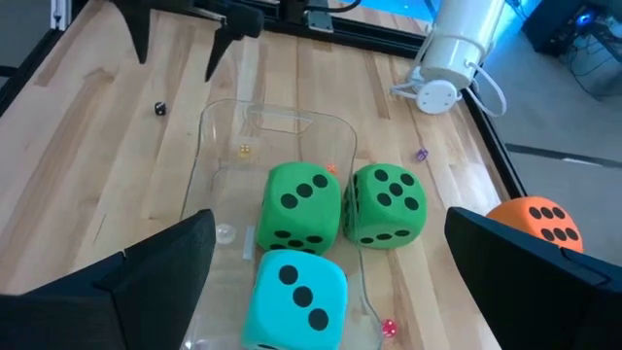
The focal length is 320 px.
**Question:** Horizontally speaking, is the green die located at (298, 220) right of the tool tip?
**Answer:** no

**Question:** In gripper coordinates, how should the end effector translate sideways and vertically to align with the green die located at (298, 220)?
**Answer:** left: 2.1 cm, down: 9.1 cm

